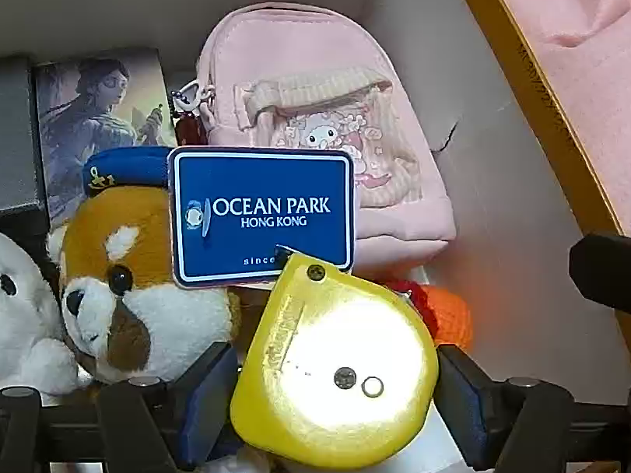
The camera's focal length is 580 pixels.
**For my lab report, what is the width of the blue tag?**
1.5 in

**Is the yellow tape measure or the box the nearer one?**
The yellow tape measure

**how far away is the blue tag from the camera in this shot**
6.6 in

